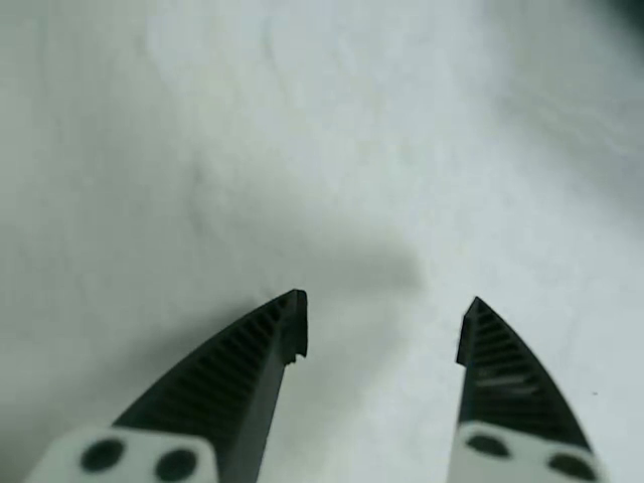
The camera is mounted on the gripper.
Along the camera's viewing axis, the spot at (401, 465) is 0.137 metres out.
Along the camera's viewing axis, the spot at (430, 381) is 0.139 metres out.
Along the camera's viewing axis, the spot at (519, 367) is 0.097 metres out.
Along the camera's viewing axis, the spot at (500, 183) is 0.146 metres out.
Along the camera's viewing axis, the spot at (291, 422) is 0.132 metres out.
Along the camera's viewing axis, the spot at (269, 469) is 0.131 metres out.
